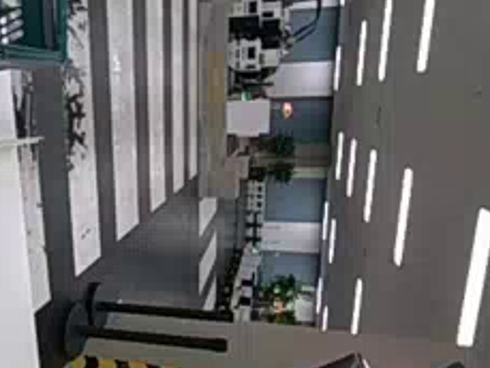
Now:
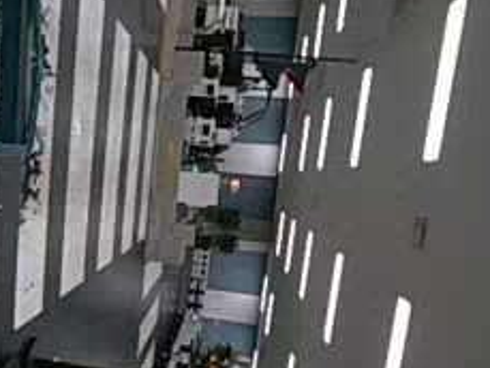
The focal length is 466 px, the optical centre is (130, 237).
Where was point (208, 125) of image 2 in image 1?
[253, 47]
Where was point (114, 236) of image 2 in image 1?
[165, 175]
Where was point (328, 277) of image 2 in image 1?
[396, 195]
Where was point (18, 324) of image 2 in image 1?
[78, 270]
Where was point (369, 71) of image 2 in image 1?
out of view
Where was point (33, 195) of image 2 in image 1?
[78, 140]
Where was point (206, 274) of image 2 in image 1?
[262, 206]
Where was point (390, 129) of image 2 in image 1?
[465, 20]
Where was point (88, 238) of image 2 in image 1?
[139, 179]
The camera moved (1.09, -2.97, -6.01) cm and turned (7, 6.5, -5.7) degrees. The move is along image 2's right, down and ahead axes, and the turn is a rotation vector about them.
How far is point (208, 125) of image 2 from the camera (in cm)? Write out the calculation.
In image 1: (253, 47)
Lens distortion: small
With the camera's turn undone = (253, 47) rotated by (-7, -6.5, 5.7) degrees = (209, 124)
Parallax in x = 209 - 208 = 1 px, too small to triangulate
Depth ~ 904.0 cm
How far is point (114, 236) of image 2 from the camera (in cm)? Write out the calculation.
In image 1: (165, 175)
Lens distortion: small
With the camera's turn undone = (165, 175) rotated by (-7, -6.5, 5.7) degrees = (115, 233)
Parallax in y = 233 - 236 = -3 px, too small to triangulate
Depth ~ 486.7 cm
